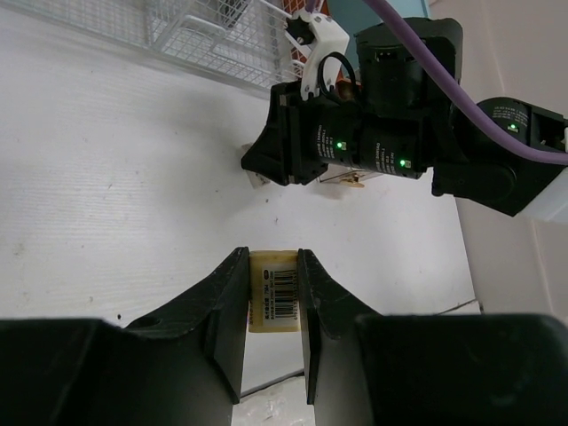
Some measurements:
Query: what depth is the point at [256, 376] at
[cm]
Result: 37.3
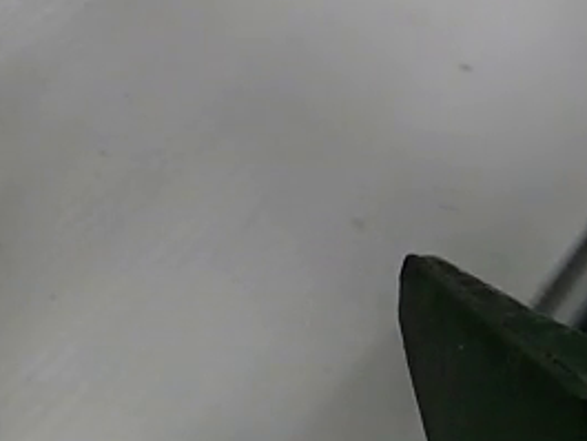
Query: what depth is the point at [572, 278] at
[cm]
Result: 37.1
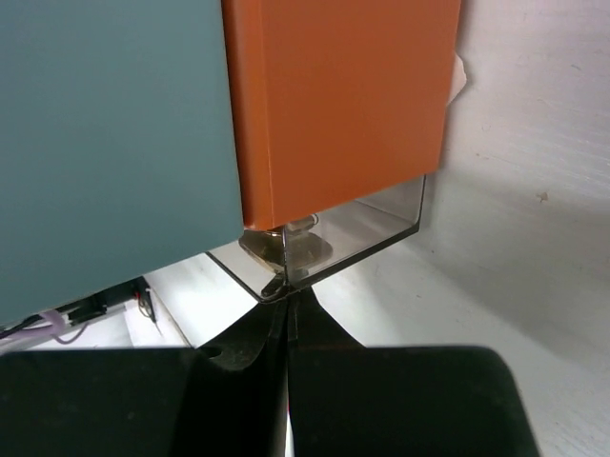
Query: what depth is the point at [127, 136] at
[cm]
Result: 6.3
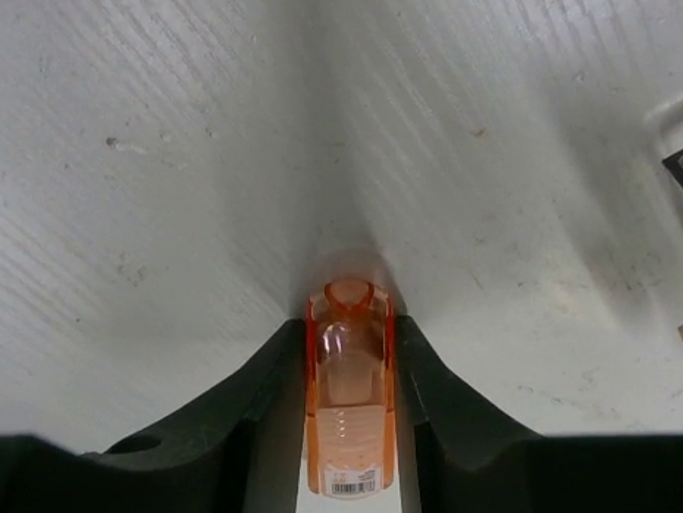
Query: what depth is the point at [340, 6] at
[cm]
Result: 10.0
